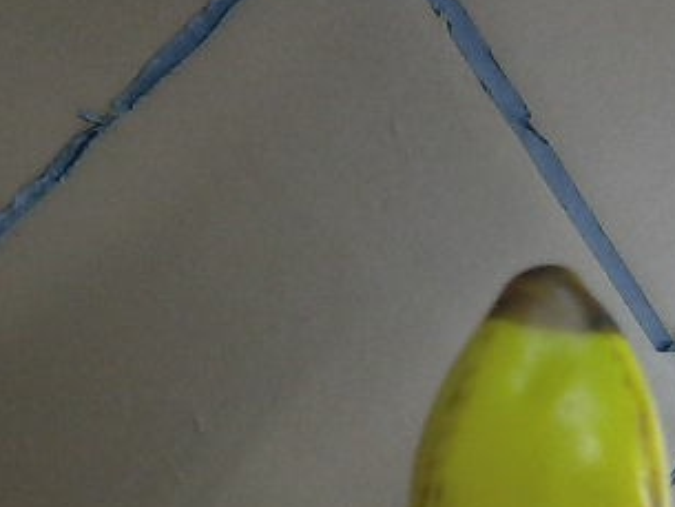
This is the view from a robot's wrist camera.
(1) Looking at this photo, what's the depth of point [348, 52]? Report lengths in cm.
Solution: 33.5 centimetres
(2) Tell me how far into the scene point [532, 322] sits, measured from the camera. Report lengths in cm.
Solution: 15.1 centimetres
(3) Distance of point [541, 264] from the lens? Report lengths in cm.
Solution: 42.9 centimetres
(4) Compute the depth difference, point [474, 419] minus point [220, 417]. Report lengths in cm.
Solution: -22.8 centimetres
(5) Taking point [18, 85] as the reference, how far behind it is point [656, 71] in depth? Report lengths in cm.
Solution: 13.7 centimetres
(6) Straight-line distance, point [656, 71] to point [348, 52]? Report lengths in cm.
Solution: 15.4 centimetres
